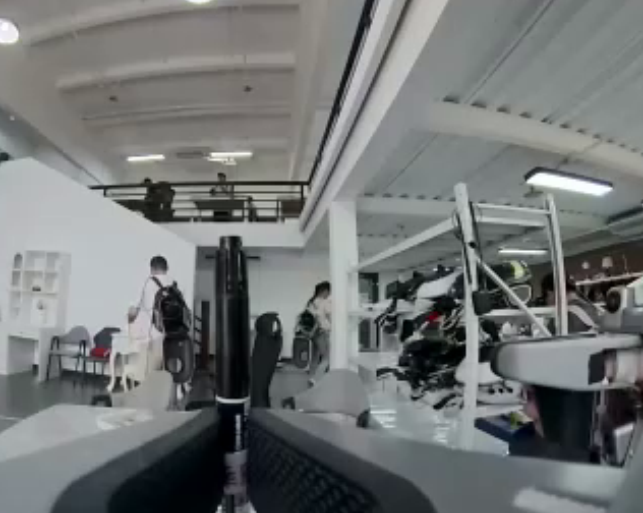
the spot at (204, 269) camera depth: 6.31 m
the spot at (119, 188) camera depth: 5.76 m
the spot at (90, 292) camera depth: 3.63 m
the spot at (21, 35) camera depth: 3.42 m
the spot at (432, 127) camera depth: 2.22 m
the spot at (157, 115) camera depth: 6.86 m
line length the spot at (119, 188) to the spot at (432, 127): 6.40 m
